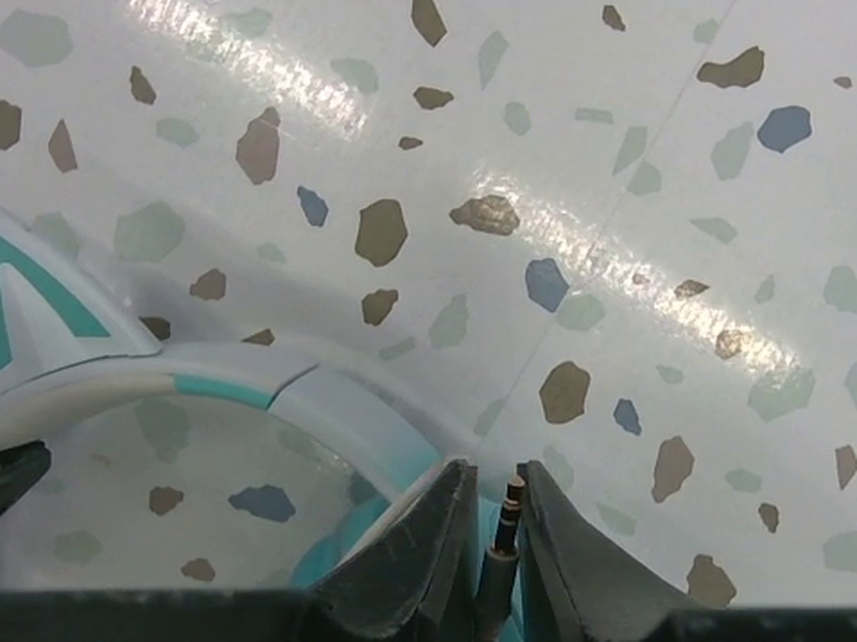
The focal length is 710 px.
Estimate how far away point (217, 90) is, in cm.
19.4
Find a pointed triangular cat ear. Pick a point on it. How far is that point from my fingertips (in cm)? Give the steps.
Where the fingertips would meet: pixel (495, 476), depth ~ 14.9 cm
Pointed triangular cat ear: pixel (34, 316), depth ~ 15.8 cm
Forward = object depth - fingertip depth = 15.8 - 14.9 = 0.9 cm
Right of the fingertips ~ -10.4 cm
Down from the fingertips ~ -3.5 cm
Total distance = sqrt(forward**2 + right**2 + down**2) = sqrt(0.9**2 + (-10.4)**2 + (-3.5)**2) = 11.0 cm
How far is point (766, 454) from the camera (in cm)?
21.7
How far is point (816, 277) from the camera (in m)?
0.209
